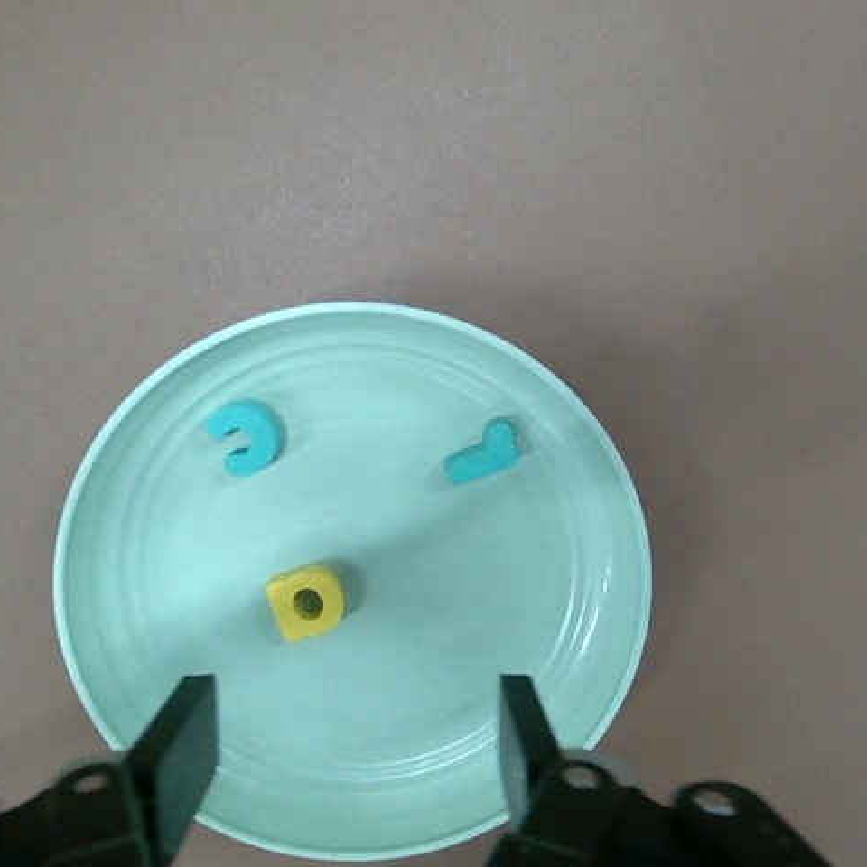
gripper tip distance to the plate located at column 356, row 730	10.6 centimeters
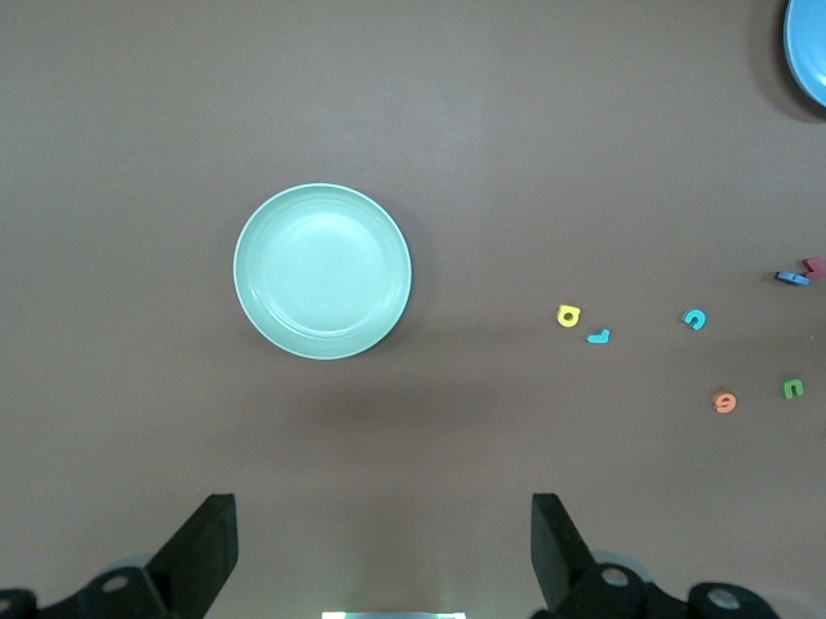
gripper tip distance to the plate located at column 323, row 257	43.9 centimeters
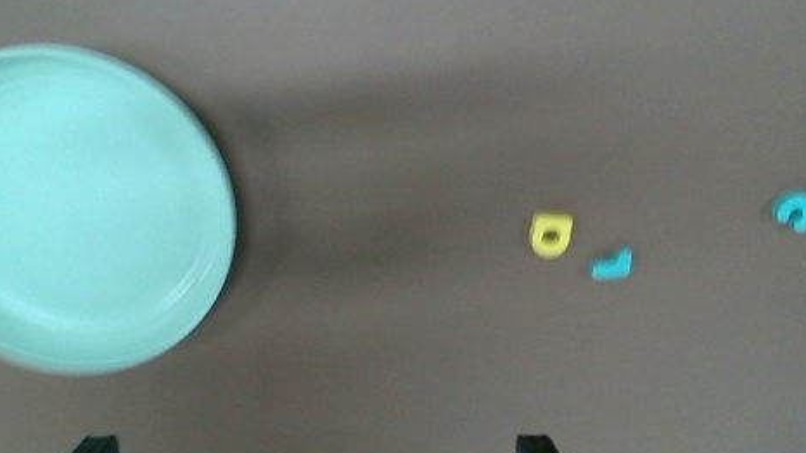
gripper tip distance to the plate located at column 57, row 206	29.7 centimeters
